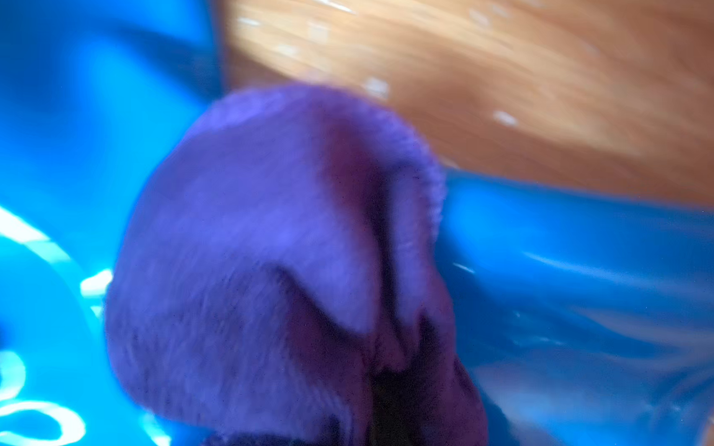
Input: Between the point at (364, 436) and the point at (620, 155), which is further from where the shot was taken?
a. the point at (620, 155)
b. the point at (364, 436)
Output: a.
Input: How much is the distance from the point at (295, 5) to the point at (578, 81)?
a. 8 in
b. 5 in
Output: b.
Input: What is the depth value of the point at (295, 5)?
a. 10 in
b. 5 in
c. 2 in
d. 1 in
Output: b.
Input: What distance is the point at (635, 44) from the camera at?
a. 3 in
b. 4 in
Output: b.
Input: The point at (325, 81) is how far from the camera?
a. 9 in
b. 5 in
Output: b.
